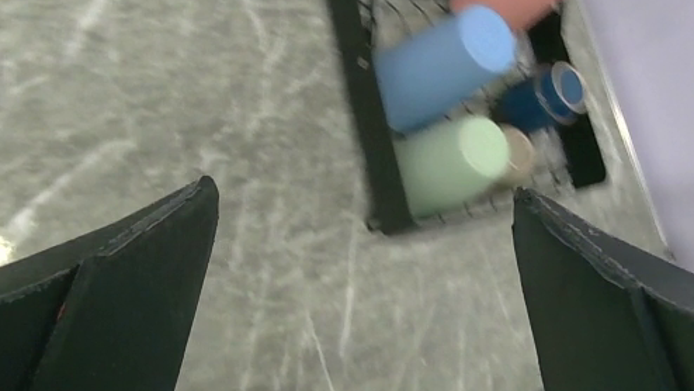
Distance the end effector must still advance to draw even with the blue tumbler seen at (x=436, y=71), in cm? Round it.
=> 25 cm.
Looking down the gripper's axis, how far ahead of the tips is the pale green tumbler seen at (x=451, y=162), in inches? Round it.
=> 7 in.
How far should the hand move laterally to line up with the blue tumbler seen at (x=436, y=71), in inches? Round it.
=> Right: 2 in.
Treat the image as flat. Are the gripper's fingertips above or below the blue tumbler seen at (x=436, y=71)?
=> Below.
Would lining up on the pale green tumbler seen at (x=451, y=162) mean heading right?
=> Yes.
